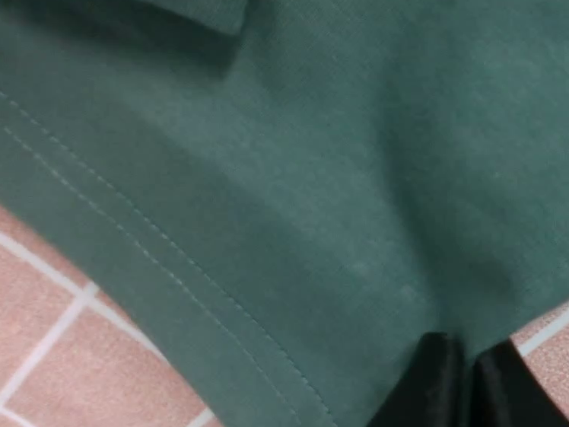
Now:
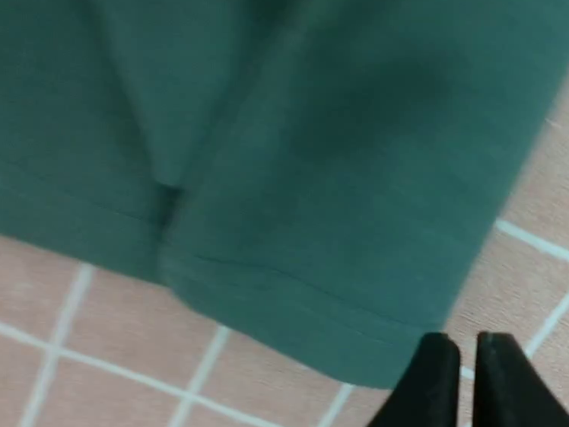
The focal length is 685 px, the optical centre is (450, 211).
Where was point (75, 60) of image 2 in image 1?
out of view
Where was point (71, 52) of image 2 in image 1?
out of view
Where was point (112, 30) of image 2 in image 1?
out of view
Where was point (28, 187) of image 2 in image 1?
out of view
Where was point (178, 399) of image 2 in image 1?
out of view
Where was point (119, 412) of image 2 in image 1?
out of view
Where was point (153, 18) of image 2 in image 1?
out of view
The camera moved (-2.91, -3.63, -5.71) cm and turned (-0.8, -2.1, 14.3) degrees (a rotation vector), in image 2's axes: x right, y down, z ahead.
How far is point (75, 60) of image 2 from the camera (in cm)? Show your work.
Same point in image 1: out of view, so can't triangulate
Depth: about 15.3 cm
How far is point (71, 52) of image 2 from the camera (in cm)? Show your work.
Same point in image 1: out of view, so can't triangulate
Depth: about 15.3 cm
